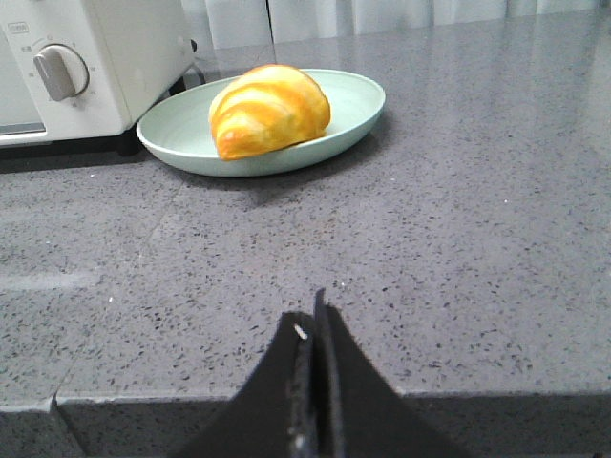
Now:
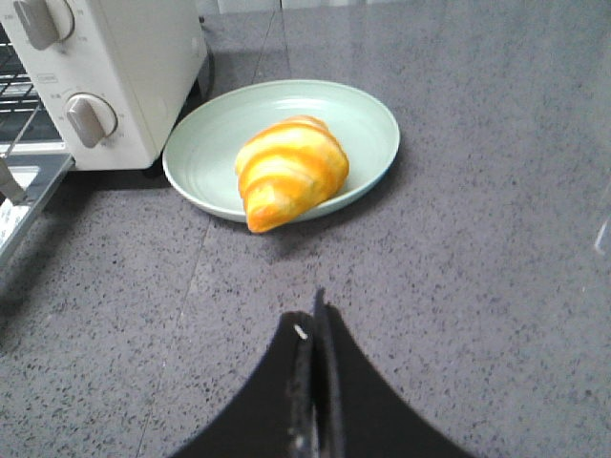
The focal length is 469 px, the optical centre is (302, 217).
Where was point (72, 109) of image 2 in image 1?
[40, 54]
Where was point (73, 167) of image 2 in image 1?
[42, 133]
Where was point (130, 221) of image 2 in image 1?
[97, 188]
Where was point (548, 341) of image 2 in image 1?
[565, 254]
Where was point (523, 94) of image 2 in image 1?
[513, 78]
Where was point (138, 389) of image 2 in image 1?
[77, 323]
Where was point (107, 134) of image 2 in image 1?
[77, 90]
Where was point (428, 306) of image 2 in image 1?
[421, 234]
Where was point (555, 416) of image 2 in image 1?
[583, 320]
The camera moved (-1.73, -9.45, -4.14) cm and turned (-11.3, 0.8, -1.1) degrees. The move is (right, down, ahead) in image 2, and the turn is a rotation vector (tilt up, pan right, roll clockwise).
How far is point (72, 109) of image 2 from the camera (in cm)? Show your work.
In image 1: (40, 54)
Lens distortion: small
With the camera's turn undone = (40, 54) rotated by (11.3, -0.8, 1.1) degrees = (10, -67)
Shift in y = -67 − 109 = -176 px
Pixels from centre = -67 − 217 = -284 px
Depth = (focal length × move down − pixels from centre × move ahead) ÷ shift = (469 × (-9.45) − (-284) × (-4.14)) ÷ (-176) = (-4432.05 − 1175.76) ÷ (-176) = -5607.81 ÷ (-176) = 31.9 cm
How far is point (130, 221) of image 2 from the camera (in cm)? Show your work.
In image 1: (97, 188)
Lens distortion: small
With the camera's turn undone = (97, 188) rotated by (11.3, -0.8, 1.1) degrees = (84, 88)
Shift in y = 88 − 221 = -133 px
Pixels from centre = 88 − 217 = -129 px
Depth = (focal length × move down − pixels from centre × move ahead) ÷ shift = (469 × (-9.45) − (-129) × (-4.14)) ÷ (-133) = (-4432.05 − 534.06) ÷ (-133) = -4966.11 ÷ (-133) = 37.3 cm
